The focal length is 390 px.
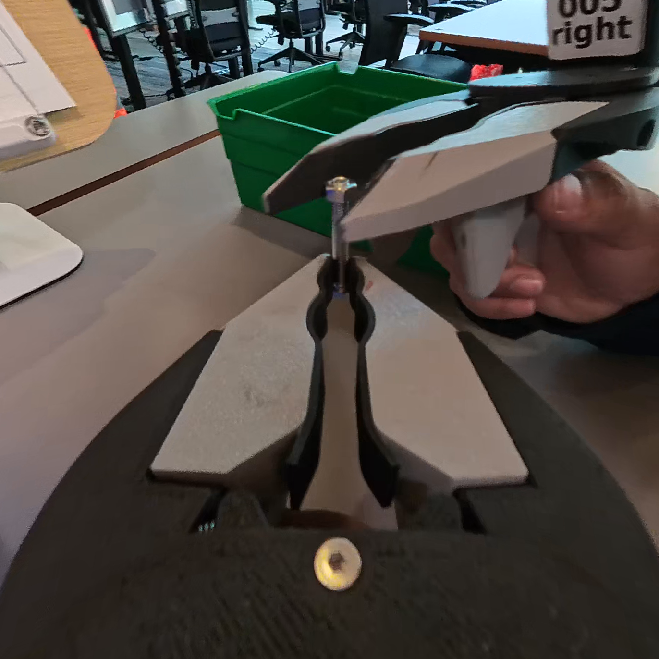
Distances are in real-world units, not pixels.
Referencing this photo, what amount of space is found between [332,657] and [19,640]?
38 mm

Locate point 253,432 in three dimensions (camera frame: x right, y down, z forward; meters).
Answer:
(-0.014, 0.018, 0.074)

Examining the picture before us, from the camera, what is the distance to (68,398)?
0.241m

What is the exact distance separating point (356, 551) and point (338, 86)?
51.7cm

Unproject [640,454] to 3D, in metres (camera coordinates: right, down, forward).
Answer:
(0.176, 0.068, 0.220)

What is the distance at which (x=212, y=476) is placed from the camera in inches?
2.65

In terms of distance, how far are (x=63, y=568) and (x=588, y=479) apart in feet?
0.261

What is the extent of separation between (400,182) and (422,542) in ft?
0.253

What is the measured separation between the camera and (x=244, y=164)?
0.353 meters

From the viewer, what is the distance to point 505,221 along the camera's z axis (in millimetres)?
126

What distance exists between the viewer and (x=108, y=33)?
2.078 feet

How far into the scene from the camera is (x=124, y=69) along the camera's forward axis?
245.9 centimetres

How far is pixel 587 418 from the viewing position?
0.235 meters

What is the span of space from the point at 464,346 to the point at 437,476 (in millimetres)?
35

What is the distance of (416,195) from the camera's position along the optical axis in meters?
0.093

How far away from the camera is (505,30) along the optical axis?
58.53 inches

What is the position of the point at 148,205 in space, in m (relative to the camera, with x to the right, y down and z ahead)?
(-0.186, -0.132, 0.396)

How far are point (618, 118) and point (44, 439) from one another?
29.2cm
